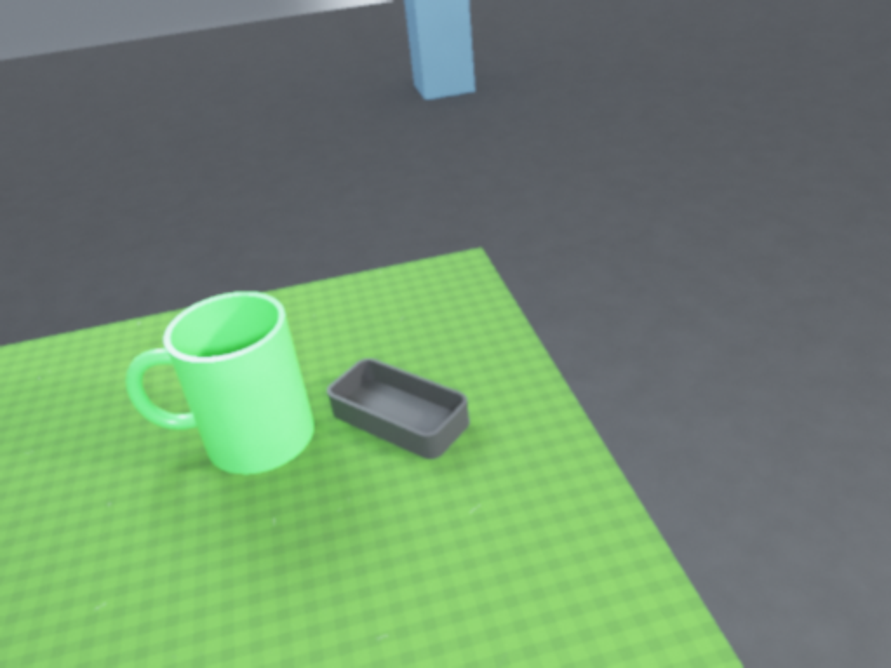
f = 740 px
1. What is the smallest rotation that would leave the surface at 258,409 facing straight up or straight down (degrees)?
90°
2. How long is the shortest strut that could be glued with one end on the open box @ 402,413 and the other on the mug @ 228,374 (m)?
0.014 m
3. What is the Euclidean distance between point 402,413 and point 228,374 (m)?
0.131 m
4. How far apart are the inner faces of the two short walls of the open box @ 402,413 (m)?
0.091 m
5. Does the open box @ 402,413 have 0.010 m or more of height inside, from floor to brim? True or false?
true
